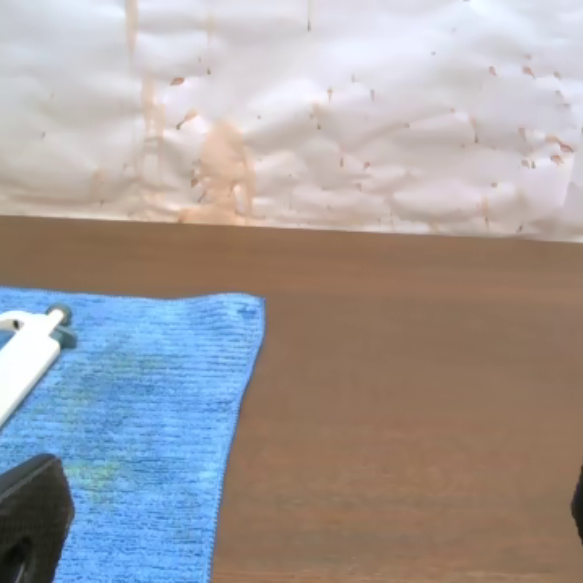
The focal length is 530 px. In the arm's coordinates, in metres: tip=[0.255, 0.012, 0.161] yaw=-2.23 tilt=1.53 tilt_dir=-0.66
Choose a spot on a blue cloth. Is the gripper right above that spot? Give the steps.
Blue cloth: at (128, 410)
Going straight down, the gripper lands: below the picture
Gap right in the picture: about -0.126 m
Gap up in the picture: about 0.192 m
Picture right, in the arm's axes = (cos(yaw), sin(yaw)) = (cos(-2.23), sin(-2.23)) = (-0.612, -0.790)
Picture up, in the arm's axes = (-sin(yaw), cos(yaw)) = (0.790, -0.612)
Move = gap right * picture right + gap up * picture up = -0.126 * (-0.612, -0.790) + 0.192 * (0.790, -0.612) = (0.229, -0.018) m
Goal = tip + move = (0.255, 0.012) + (0.229, -0.018) = (0.484, -0.006) m
Distance to move = sqrt(0.229^2 + (-0.018)^2) = 0.230 m
Lined up (within 0.02 m)? 0.230 >= 0.02, so no
